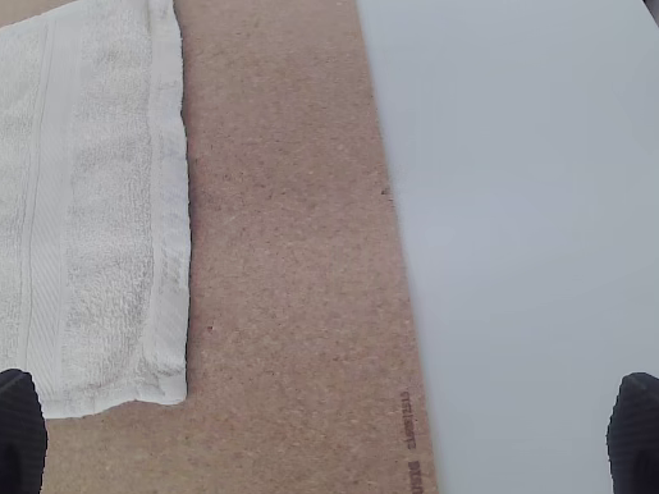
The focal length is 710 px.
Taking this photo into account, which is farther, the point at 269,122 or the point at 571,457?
the point at 269,122

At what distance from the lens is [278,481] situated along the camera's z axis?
0.867ft

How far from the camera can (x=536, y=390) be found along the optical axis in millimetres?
275

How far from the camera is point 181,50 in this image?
0.375m

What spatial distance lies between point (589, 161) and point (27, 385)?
0.964ft

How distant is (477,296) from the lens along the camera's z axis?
0.973ft

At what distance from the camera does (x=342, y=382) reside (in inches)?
11.12

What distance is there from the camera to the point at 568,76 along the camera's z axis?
0.350m

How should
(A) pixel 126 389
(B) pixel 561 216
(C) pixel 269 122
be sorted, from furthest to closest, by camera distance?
(C) pixel 269 122
(B) pixel 561 216
(A) pixel 126 389

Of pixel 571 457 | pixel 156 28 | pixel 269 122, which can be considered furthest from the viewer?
pixel 156 28

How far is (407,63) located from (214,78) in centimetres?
10.3

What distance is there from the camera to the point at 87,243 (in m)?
0.319

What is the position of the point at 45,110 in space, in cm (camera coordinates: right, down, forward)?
(-16.2, -7.7, 36.6)

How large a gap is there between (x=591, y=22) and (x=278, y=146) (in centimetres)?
19.9

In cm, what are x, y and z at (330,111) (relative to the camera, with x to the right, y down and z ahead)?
(0.1, -6.7, 34.7)

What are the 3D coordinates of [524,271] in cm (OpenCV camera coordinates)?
(8.5, 1.1, 30.0)

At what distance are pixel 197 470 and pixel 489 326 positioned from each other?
135 millimetres

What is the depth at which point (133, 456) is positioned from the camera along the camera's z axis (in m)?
0.272

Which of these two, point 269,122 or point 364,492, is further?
point 269,122

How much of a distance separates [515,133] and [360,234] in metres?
0.095

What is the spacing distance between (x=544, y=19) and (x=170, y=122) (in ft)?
0.711

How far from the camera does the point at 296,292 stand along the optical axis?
11.90 inches

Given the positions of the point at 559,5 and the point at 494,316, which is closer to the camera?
the point at 494,316
